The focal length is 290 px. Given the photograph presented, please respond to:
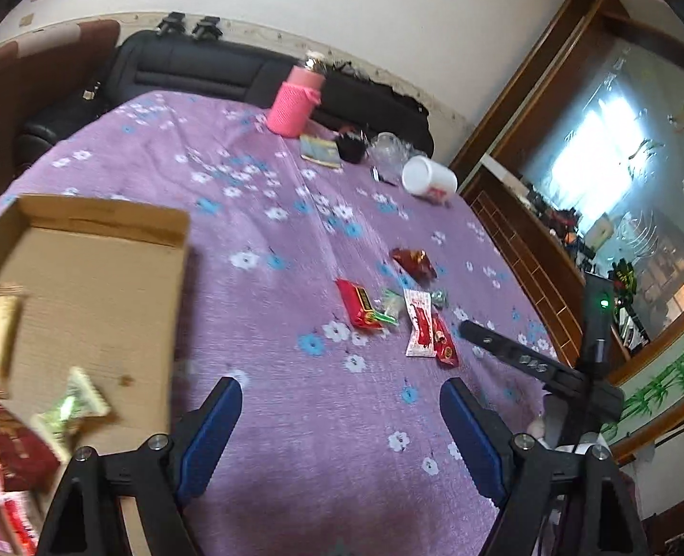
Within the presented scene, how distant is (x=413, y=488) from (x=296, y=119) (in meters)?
0.609

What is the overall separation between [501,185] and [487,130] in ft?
1.552

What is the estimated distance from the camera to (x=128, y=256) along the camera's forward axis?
0.209 metres

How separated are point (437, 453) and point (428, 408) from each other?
46 millimetres

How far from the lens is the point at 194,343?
0.196 meters

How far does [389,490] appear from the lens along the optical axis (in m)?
0.179

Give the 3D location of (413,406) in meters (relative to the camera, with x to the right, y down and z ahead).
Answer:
(0.066, 0.118, 0.247)

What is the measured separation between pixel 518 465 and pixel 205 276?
25.7 centimetres

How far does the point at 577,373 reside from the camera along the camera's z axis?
0.532ft

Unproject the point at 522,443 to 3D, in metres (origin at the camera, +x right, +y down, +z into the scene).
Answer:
(0.054, 0.048, 0.065)

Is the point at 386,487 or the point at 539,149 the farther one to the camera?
the point at 539,149

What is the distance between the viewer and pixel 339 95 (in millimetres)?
1314

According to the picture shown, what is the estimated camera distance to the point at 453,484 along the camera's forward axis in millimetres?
201

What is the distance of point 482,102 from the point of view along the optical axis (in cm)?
158.1

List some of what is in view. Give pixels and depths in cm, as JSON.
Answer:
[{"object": "box", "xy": [105, 218], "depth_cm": 19.9}]

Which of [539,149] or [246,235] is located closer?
[246,235]

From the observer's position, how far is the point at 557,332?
853 millimetres

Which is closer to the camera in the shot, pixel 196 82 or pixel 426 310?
pixel 426 310
